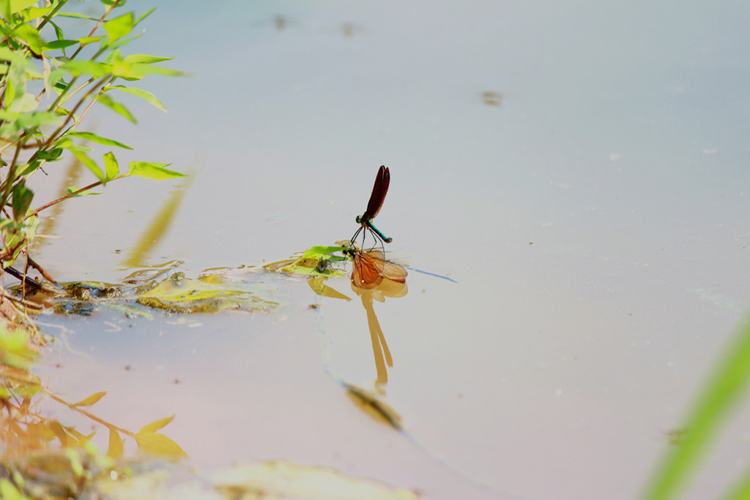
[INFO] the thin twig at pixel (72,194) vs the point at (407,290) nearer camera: The thin twig at pixel (72,194)
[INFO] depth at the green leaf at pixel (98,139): 43.0 cm
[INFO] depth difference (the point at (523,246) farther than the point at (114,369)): 15.7 cm
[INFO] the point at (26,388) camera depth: 45.4 cm
